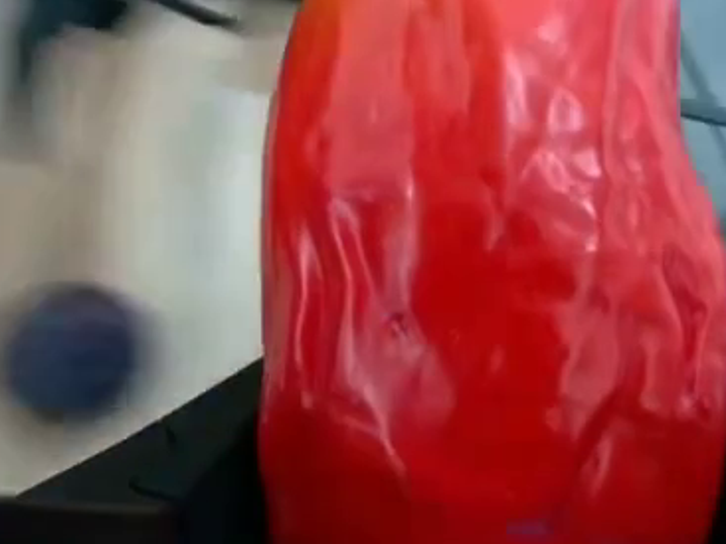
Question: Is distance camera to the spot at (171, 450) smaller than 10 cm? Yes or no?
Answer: Yes

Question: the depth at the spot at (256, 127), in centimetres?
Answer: ~42.0 cm

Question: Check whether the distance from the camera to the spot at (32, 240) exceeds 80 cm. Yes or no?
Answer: No

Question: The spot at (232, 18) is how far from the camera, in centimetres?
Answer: ~46.8 cm

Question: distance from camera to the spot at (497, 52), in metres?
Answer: ~0.066 m

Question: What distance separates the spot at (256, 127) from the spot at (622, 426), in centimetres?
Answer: ~38.6 cm

